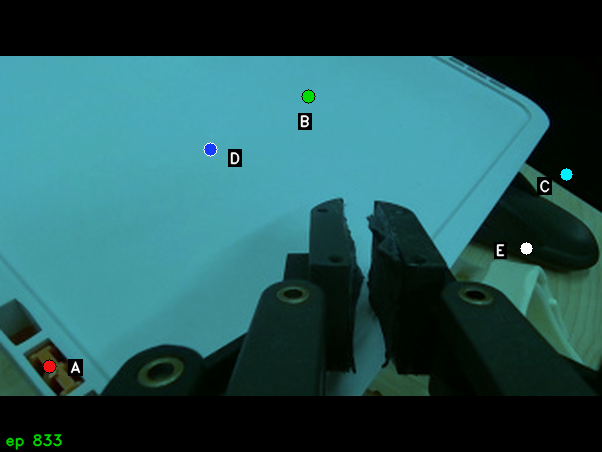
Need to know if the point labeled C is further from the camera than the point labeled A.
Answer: yes
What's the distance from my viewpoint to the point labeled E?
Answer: 36.0 cm
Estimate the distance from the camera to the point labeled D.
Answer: 13.6 cm
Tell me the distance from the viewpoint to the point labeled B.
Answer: 17.0 cm
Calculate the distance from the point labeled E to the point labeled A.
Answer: 38.6 cm
